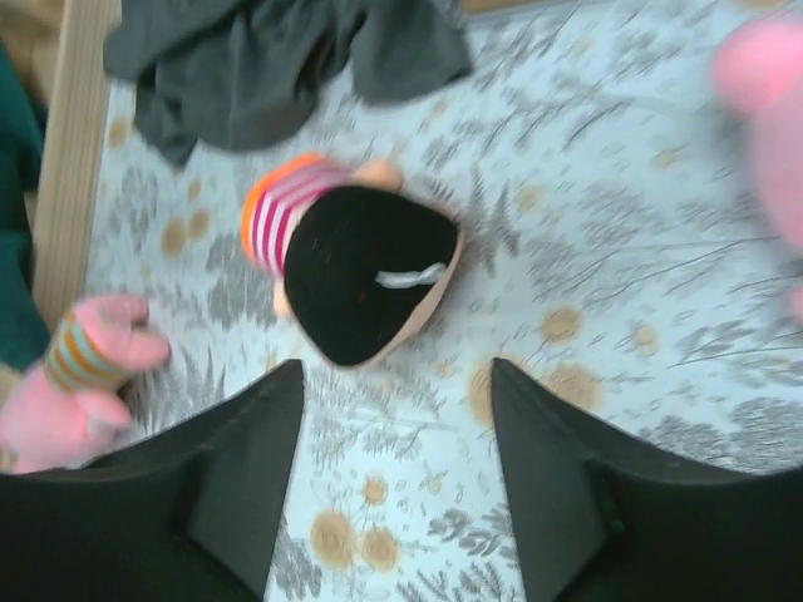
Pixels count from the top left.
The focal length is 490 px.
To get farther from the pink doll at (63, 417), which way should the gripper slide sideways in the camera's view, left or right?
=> right
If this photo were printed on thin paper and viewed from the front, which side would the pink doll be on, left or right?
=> left
